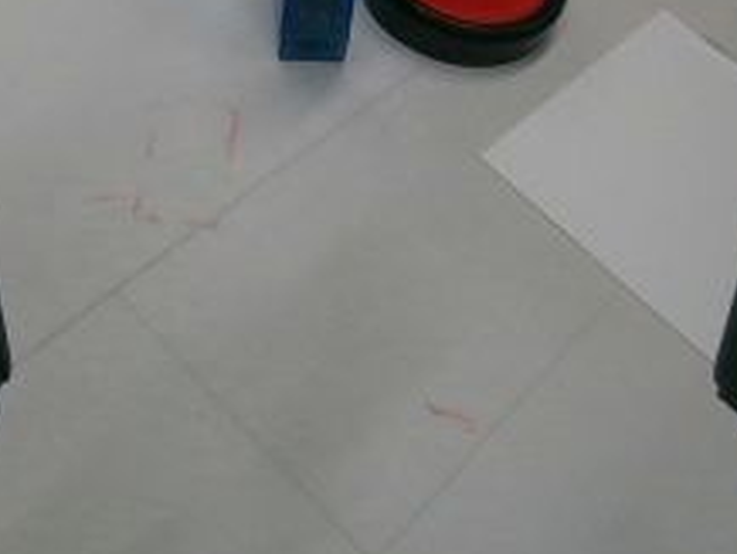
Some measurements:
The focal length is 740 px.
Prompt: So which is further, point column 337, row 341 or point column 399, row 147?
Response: point column 399, row 147

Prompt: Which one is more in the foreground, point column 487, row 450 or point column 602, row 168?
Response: point column 487, row 450

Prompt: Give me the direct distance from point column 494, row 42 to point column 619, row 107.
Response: 4.8 centimetres

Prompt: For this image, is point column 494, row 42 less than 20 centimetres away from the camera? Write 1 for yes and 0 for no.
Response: 0

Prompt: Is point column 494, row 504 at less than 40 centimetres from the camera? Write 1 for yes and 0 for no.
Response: 1

